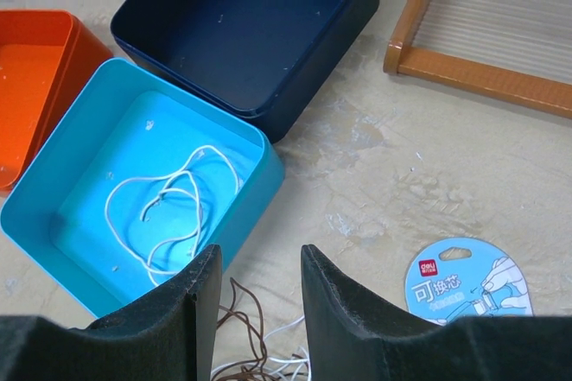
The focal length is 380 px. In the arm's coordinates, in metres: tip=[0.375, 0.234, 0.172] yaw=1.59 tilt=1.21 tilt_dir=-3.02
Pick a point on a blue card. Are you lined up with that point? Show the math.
Blue card: at (465, 280)
Where the gripper would land, going straight down: (314, 290)
Offset right in the picture ≈ 0.109 m
Offset up in the picture ≈ 0.003 m
Picture right, in the arm's axes = (cos(yaw), sin(yaw)) = (cos(1.59), sin(1.59)) = (-0.019, 1.000)
Picture up, in the arm's axes = (-sin(yaw), cos(yaw)) = (-1.000, -0.019)
Move = offset right × picture right + offset up × picture up = 0.109 × (-0.019, 1.000) + 0.003 × (-1.000, -0.019) = (-0.005, 0.109) m
New position = tip + move = (0.375, 0.234) + (-0.005, 0.109) = (0.370, 0.343) m
Distance to move = √((-0.005)² + 0.109²) = 0.109 m
Lined up (within 0.02 m)? 0.109 ≥ 0.02, so no
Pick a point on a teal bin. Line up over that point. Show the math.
Teal bin: at (81, 173)
Where the gripper would land, going straight down: (314, 290)
Offset right in the picture ≈ -0.226 m
Offset up in the picture ≈ 0.119 m
Picture right, in the arm's axes = (cos(yaw), sin(yaw)) = (cos(1.59), sin(1.59)) = (-0.019, 1.000)
Picture up, in the arm's axes = (-sin(yaw), cos(yaw)) = (-1.000, -0.019)
Move = offset right × picture right + offset up × picture up = -0.226 × (-0.019, 1.000) + 0.119 × (-1.000, -0.019) = (-0.115, -0.228) m
New position = tip + move = (0.375, 0.234) + (-0.115, -0.228) = (0.260, 0.006) m
Distance to move = √((-0.115)² + (-0.228)²) = 0.255 m
Lined up before the move (within 0.02 m)? 0.255 ≥ 0.02, so no
